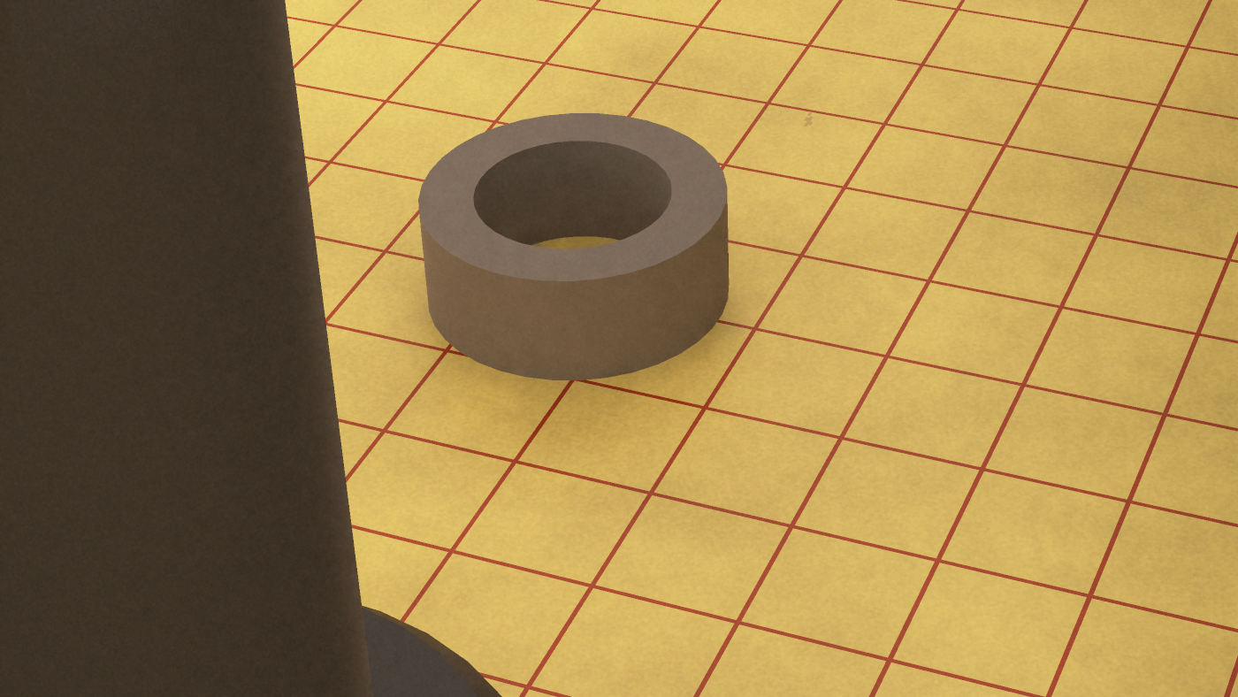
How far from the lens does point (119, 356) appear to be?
237 mm

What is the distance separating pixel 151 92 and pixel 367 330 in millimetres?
212

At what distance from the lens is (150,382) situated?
24.0 centimetres

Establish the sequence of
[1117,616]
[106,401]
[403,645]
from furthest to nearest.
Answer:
[1117,616], [403,645], [106,401]

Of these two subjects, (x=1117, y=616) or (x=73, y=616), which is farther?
(x=1117, y=616)

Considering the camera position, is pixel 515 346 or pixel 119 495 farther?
pixel 515 346

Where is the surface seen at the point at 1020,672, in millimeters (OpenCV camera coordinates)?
(55, 44, 365)

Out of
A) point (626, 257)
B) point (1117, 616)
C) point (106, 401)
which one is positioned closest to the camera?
point (106, 401)

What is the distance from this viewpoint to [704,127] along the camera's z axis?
48.3 centimetres

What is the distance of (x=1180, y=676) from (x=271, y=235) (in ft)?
0.556

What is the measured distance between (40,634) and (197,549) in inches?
0.66

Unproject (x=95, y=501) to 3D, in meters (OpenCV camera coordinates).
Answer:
(-0.048, 0.014, 0.244)

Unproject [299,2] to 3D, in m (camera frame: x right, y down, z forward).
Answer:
(-0.063, -0.068, 0.527)

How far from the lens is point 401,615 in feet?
1.246

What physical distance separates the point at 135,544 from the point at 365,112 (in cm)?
25.1

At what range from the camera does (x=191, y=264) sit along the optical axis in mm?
236

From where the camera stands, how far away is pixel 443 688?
1.038ft

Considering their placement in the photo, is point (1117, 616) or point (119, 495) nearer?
point (119, 495)

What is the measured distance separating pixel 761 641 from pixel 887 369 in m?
0.066

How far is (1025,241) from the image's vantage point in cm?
44.9

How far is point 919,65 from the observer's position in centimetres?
49.7

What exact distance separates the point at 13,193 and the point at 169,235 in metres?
0.015

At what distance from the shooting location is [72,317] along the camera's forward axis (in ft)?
0.761
